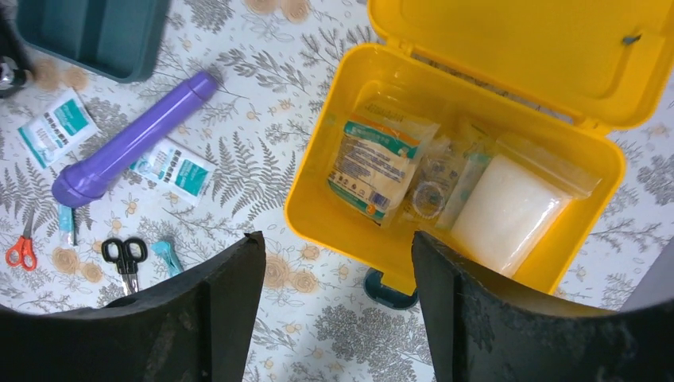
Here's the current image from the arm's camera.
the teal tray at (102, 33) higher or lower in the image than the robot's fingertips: higher
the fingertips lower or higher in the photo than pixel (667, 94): lower
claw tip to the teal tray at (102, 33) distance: 0.42 m
